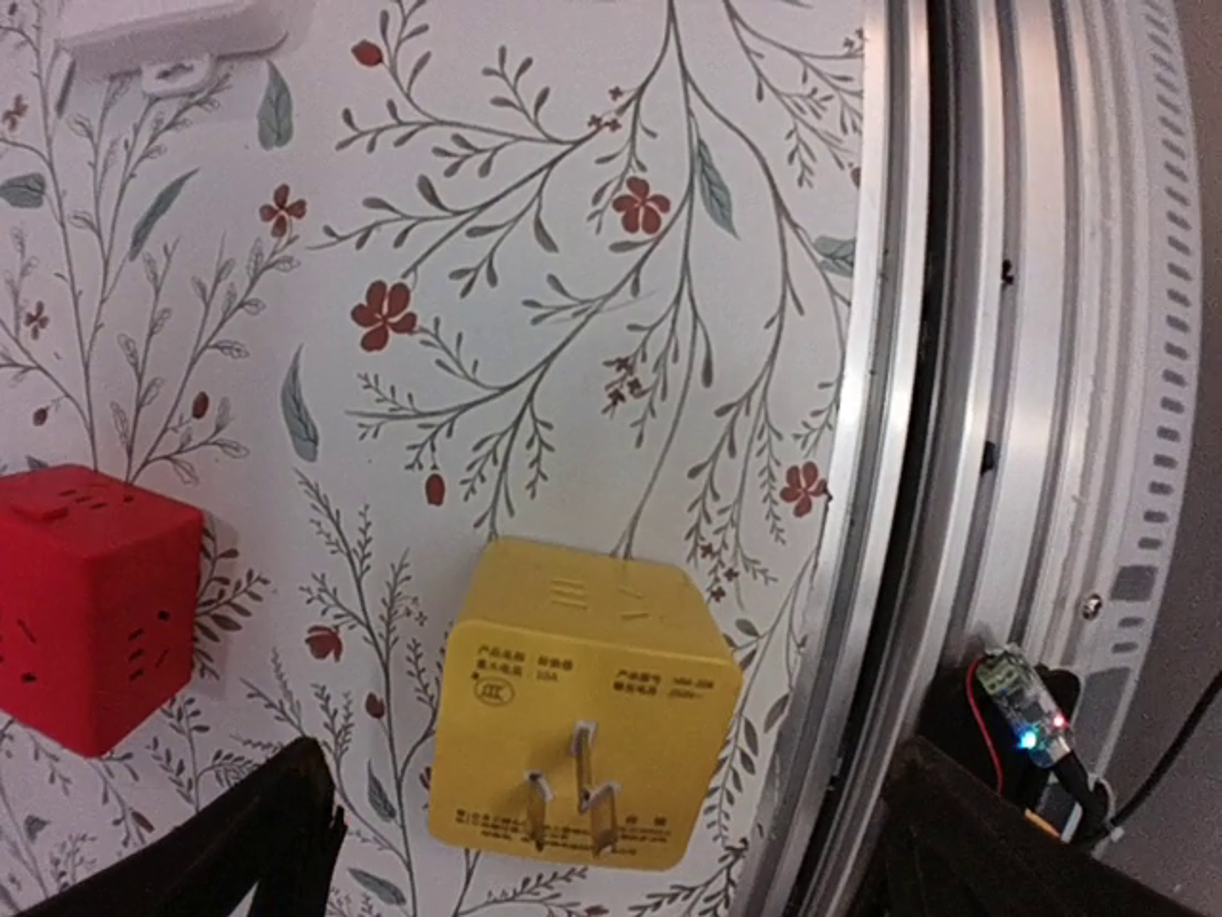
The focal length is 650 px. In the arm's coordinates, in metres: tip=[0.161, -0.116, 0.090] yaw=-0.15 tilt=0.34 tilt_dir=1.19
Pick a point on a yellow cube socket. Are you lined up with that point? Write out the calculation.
Yellow cube socket: at (592, 679)
Going straight down, the gripper lands at: (595, 701)
Error right in the image: about -0.001 m
Error up in the image: about 0.005 m
Image right, in the arm's axes = (cos(yaw), sin(yaw)) = (cos(-0.15), sin(-0.15)) = (0.989, -0.149)
Image up, in the arm's axes = (-sin(yaw), cos(yaw)) = (0.149, 0.989)
Move = error right * image right + error up * image up = -0.001 * (0.989, -0.149) + 0.005 * (0.149, 0.989) = (0.000, 0.005) m
Target = tip + move = (0.161, -0.116) + (0.000, 0.005) = (0.161, -0.111) m
Length of the move = sqrt(0.000^2 + 0.005^2) = 0.005 m
Lined up (within 0.02 m)? 0.005 < 0.02, so yes
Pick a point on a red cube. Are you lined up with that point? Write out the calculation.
Red cube: at (100, 554)
Going straight down, the gripper lands at: (595, 701)
Error right in the image: about -0.116 m
Error up in the image: about 0.025 m
Image right, in the arm's axes = (cos(yaw), sin(yaw)) = (cos(-0.15), sin(-0.15)) = (0.989, -0.149)
Image up, in the arm's axes = (-sin(yaw), cos(yaw)) = (0.149, 0.989)
Move = error right * image right + error up * image up = -0.116 * (0.989, -0.149) + 0.025 * (0.149, 0.989) = (-0.111, 0.042) m
Target = tip + move = (0.161, -0.116) + (-0.111, 0.042) = (0.050, -0.074) m
Length of the move = sqrt((-0.111)^2 + 0.042^2) = 0.119 m
Lined up (within 0.02 m)? 0.119 >= 0.02, so no
